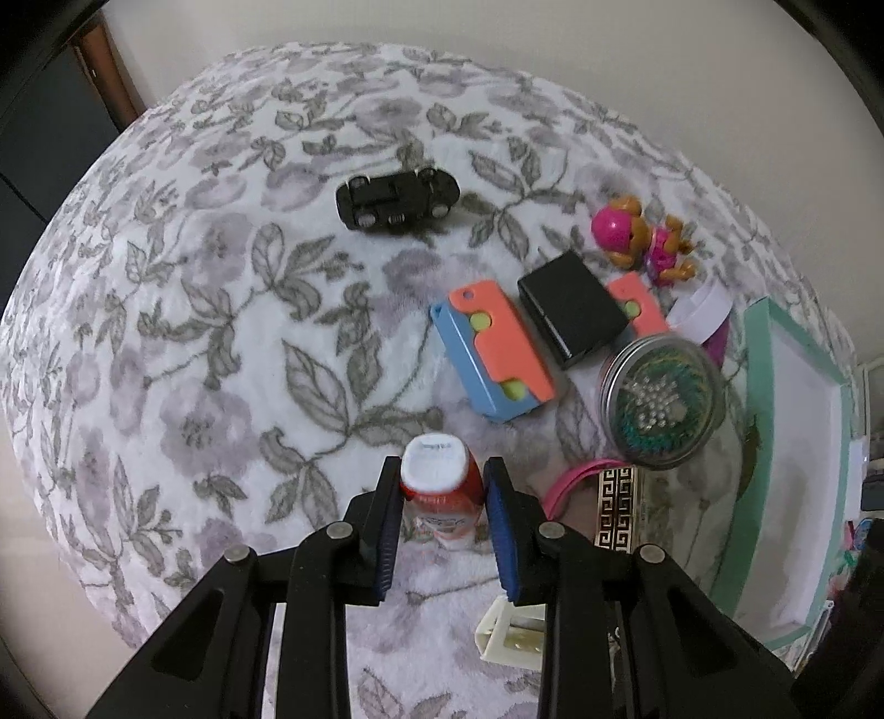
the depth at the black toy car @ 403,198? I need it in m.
Estimated at 0.180 m.
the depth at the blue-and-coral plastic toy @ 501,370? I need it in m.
Estimated at 0.159 m.
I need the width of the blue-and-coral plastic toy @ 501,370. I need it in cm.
About 3.9 cm, judging by the image.
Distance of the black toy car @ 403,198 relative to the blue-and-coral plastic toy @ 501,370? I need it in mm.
~117 mm
